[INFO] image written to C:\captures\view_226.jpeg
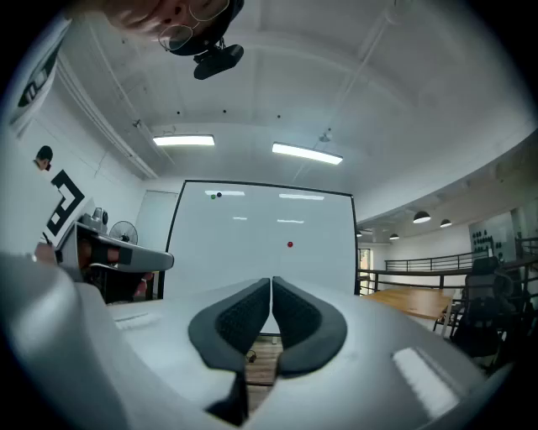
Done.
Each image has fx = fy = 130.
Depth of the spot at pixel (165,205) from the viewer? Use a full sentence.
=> The spot at pixel (165,205) is at a depth of 3.18 meters.
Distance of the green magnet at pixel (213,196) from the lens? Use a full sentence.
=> The depth of the green magnet at pixel (213,196) is 0.73 meters.
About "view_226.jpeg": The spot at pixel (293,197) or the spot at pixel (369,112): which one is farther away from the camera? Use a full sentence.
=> Checking the spot at pixel (293,197) against the spot at pixel (369,112), the farther from the camera turns out to be the spot at pixel (369,112).
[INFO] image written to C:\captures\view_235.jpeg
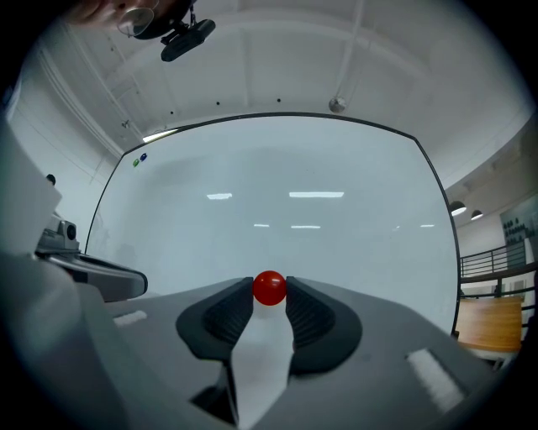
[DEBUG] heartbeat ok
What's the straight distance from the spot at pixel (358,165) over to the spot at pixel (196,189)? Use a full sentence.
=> From the spot at pixel (358,165) to the spot at pixel (196,189) it is 0.31 meters.
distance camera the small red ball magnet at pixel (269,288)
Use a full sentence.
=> From where the picture was taken, the small red ball magnet at pixel (269,288) is about 0.10 meters away.
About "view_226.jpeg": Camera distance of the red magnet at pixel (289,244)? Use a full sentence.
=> The red magnet at pixel (289,244) appears at a camera distance of 0.68 meters.
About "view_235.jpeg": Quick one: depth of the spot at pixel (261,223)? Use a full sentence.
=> The camera sees the spot at pixel (261,223) at a depth of 0.18 meters.
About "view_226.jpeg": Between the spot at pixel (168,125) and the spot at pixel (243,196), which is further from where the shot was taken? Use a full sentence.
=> Measured from the camera, the farther of the spot at pixel (243,196) and the spot at pixel (168,125) is the spot at pixel (168,125).
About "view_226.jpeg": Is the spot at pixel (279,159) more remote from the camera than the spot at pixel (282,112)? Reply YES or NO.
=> YES
